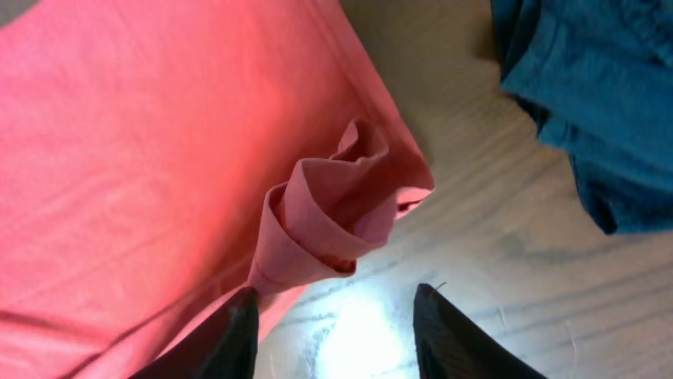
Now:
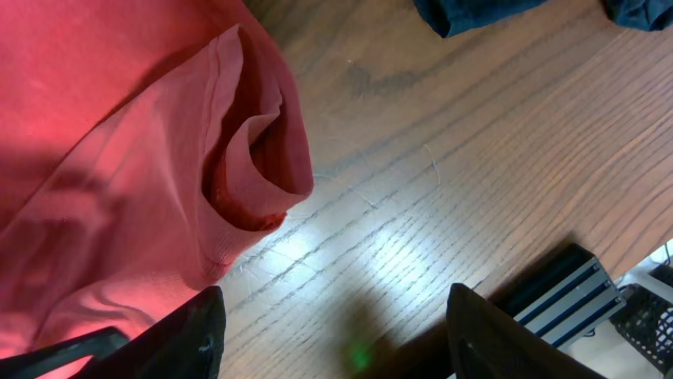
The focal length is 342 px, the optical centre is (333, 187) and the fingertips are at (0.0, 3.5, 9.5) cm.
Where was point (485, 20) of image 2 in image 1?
[653, 228]
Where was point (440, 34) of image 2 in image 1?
[602, 229]
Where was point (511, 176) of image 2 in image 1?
out of view
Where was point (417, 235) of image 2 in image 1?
out of view
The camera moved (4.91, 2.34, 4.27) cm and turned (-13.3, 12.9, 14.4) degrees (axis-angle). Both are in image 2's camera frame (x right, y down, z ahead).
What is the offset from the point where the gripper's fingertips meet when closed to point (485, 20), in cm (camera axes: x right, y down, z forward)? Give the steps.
In image 1: (653, 228)
Lens distortion: small
Without the rotation = (653, 228) rotated by (13.3, -12.9, -14.4) degrees = (529, 87)
Shift in y = 87 - 20 = 67 px
Pixels from centre = 87 - 187 = -100 px
Depth = (focal length * move down - pixels from centre * move ahead) / shift = (342 * 2.34 - (-100) * 4.27) / 67 = (800.28 - (-427)) / 67 = 1227.28 / 67 = 18.3 cm
Right of the camera ~ 8.3 cm
Down from the camera ~ -9.1 cm
From the fingertips = (right, down, depth) - fingertips = (8.3, -9.1, 18.3) - (0.0, 3.5, 9.5) = (8.3, -12.6, 8.8) cm
Would the fingertips close on that exact spot? no
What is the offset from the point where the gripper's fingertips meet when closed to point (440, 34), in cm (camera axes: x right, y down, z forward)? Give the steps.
In image 1: (602, 229)
Lens distortion: small
Without the rotation = (602, 229) rotated by (13.3, -12.9, -14.4) degrees = (491, 98)
Shift in y = 98 - 34 = 64 px
Pixels from centre = 98 - 187 = -89 px
Depth = (focal length * move down - pixels from centre * move ahead) / shift = (342 * 2.34 - (-89) * 4.27) / 64 = (800.28 - (-380.03)) / 64 = 1180.31 / 64 = 18.4 cm
Right of the camera = (x - centre x) * depth / focal length = (440 - 333) * 18.4 / 342 = 5.8 cm
Down from the camera = (y - centre y) * depth / focal length = (34 - 187) * 18.4 / 342 = -8.2 cm
From the fingertips = (right, down, depth) - fingertips = (5.8, -8.2, 18.4) - (0.0, 3.5, 9.5) = (5.8, -11.7, 8.9) cm
Would the fingertips close on that exact spot? no
